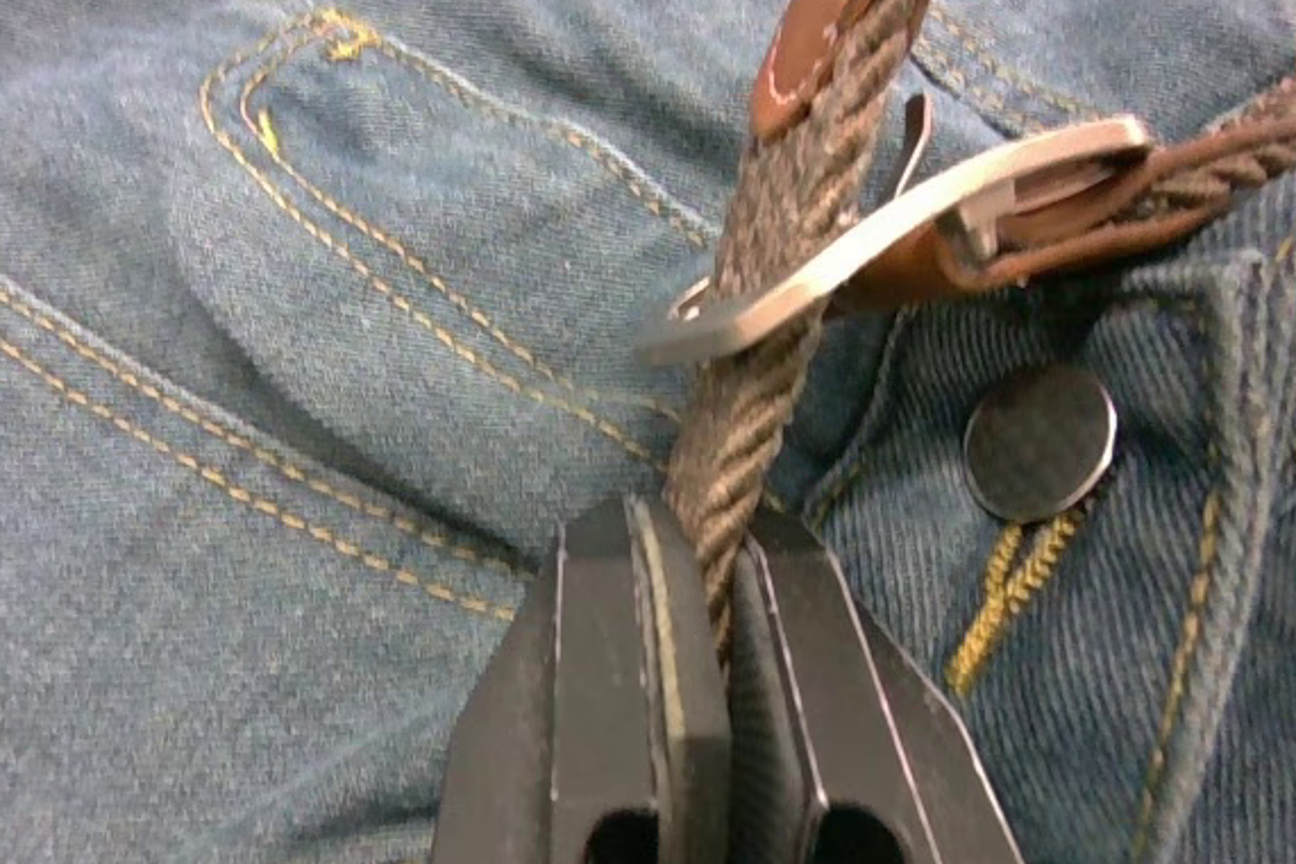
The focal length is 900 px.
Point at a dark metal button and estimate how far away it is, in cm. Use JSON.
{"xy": [1045, 443], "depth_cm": 8.7}
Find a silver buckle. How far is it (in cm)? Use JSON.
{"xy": [913, 207], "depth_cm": 7.4}
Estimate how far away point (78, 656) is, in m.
0.108
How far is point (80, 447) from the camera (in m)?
0.122
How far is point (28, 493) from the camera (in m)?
0.120
